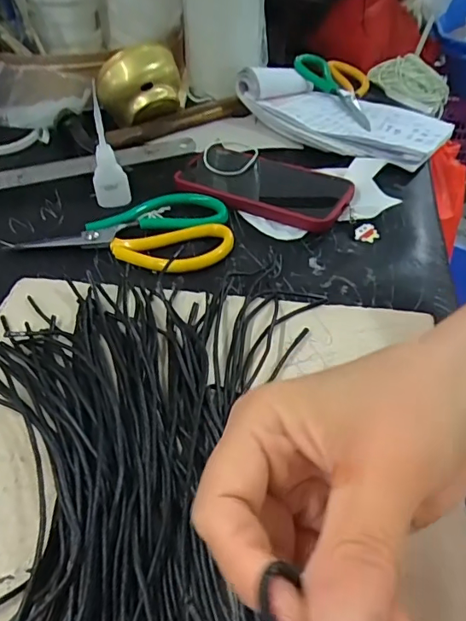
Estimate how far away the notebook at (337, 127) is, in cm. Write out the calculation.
Endpoints: (236, 82), (436, 151)
True size ≈ 23.8 cm
Size in pixels = sqrt((436 - 236)^2 + (151 - 82)^2) = 212 px
Focal length ≈ 510 px
Distance from the camera = focal length * true size / size in pixels = 510 * 23.8 / 212 = 57.3 cm
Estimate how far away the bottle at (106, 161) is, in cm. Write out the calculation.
Endpoints: (93, 80), (122, 206)
True size ≈ 11.5 cm
Size in pixels = sqrt((122 - 93)^2 + (206 - 80)^2) = 129 px
Distance from the camera = focal length * true size / size in pixels = 510 * 11.5 / 129 = 45.5 cm
